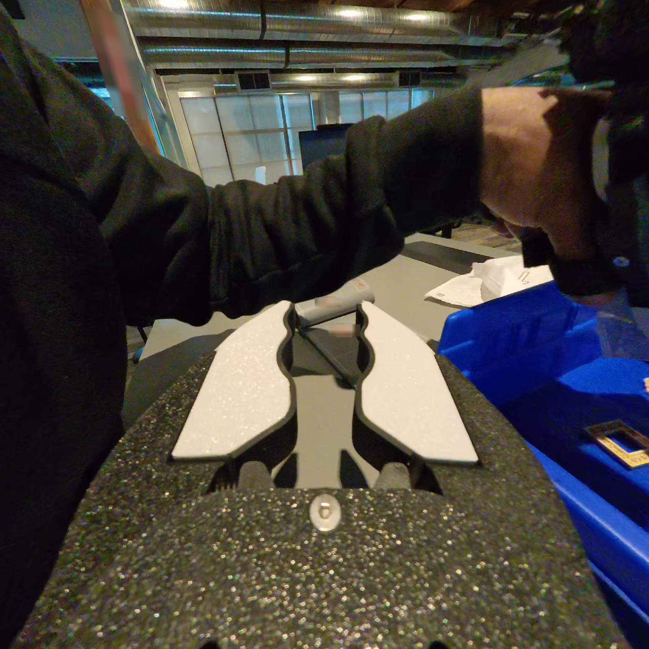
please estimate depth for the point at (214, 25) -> 355.8 centimetres.
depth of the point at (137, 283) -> 22.9 centimetres.
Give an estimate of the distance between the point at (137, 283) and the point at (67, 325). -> 7.1 centimetres.
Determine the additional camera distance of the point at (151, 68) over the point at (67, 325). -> 412.7 centimetres.
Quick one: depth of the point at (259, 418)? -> 7.1 centimetres.
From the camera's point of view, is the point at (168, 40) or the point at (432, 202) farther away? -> The point at (168, 40).
